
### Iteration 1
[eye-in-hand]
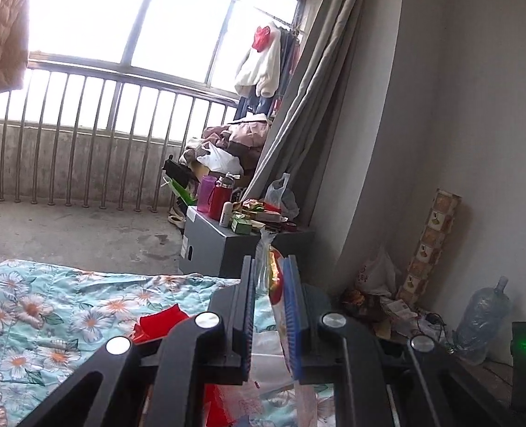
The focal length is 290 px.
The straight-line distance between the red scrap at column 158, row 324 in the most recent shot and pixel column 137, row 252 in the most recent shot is 1.54 metres.

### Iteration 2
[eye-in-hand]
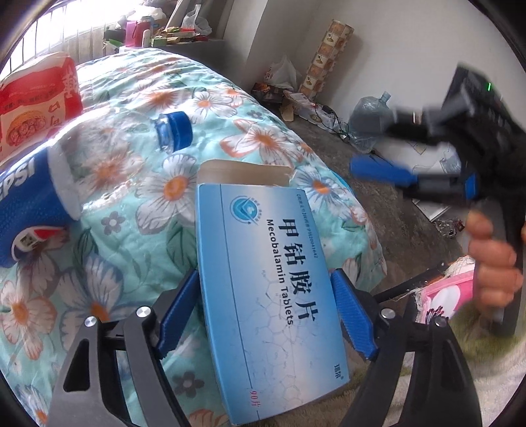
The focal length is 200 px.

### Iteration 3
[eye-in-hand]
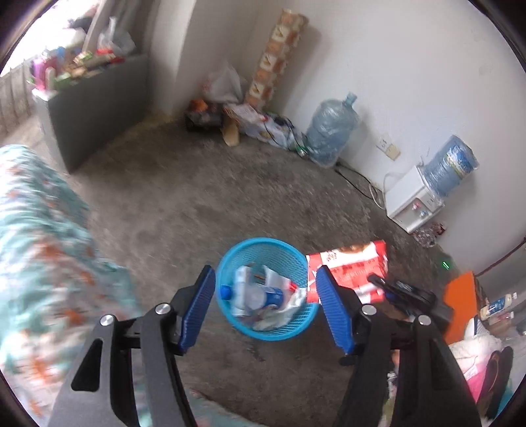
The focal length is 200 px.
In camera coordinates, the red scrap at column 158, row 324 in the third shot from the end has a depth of 0.22 metres.
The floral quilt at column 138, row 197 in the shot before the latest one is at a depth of 0.13 metres.
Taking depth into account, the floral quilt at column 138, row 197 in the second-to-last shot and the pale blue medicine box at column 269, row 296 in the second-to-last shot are 0.11 metres apart.
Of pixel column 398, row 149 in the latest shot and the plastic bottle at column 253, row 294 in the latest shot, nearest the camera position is the plastic bottle at column 253, row 294 in the latest shot.
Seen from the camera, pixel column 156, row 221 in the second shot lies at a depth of 0.12 metres.
